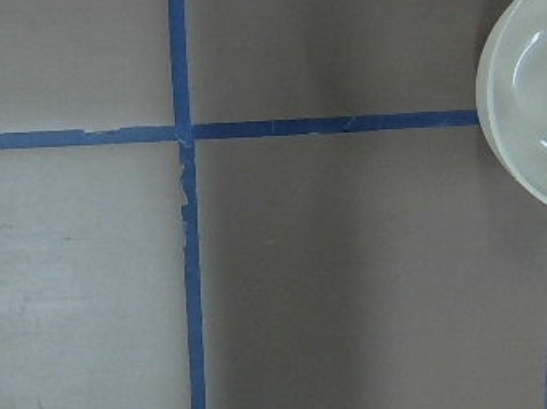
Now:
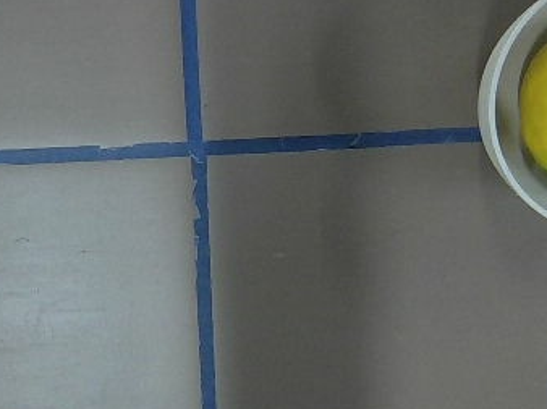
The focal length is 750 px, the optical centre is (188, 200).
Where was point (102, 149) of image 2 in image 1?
[87, 133]
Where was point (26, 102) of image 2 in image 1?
[8, 85]
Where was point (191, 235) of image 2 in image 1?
[179, 221]
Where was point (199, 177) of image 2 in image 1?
[187, 161]
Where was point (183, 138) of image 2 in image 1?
[170, 121]
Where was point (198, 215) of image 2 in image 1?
[186, 201]
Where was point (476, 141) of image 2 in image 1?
[473, 124]
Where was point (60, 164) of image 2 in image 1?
[43, 148]
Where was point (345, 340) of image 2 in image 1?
[337, 328]
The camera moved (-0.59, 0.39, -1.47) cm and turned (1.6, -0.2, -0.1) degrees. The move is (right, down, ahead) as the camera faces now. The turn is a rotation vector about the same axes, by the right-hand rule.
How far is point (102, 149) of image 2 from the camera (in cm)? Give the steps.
Match in image 1: (87, 133)
Lens distortion: small
With the camera's turn undone = (87, 133) rotated by (-1.6, 0.2, 0.1) degrees = (90, 154)
Disparity in x = 90 - 102 = -12 px
Pixels from centre = 90 - 188 = -98 px
Depth = (focal length * move right - pixels from centre * move ahead) / disparity = (750 * (-0.59) - (-98) * (-1.47)) / (-12) = (-442.5 - 144.06) / (-12) = -586.56 / (-12) = 48.9 cm
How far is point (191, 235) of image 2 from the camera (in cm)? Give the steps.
Match in image 1: (179, 221)
Lens distortion: small
With the camera's turn undone = (179, 221) rotated by (-1.6, 0.2, 0.1) degrees = (182, 242)
Disparity in x = 182 - 191 = -9 px, too small to triangulate
Depth ≈ 49.3 cm
